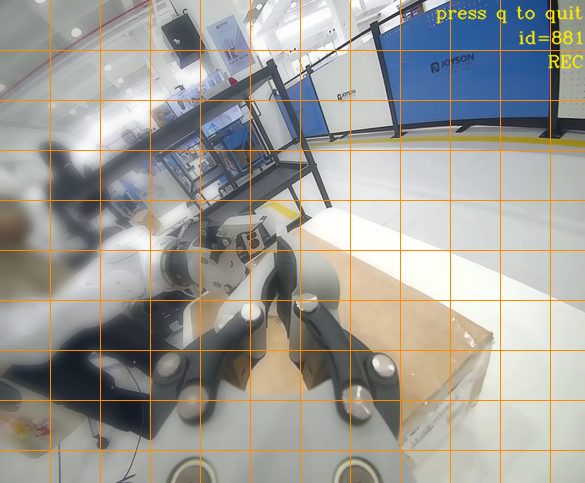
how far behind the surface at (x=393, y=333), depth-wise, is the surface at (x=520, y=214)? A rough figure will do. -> approx. 846 millimeters
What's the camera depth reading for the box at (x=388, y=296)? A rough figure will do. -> approx. 227 millimeters
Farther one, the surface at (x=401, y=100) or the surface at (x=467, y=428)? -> the surface at (x=401, y=100)
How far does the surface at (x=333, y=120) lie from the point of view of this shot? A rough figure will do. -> approx. 3008 millimeters
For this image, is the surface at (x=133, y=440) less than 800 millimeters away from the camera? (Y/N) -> N
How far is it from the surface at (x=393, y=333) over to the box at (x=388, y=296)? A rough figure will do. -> approx. 39 millimeters
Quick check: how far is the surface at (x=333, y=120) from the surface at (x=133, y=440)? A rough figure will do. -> approx. 3581 millimeters
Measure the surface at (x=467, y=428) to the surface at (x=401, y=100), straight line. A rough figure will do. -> approx. 2664 millimeters
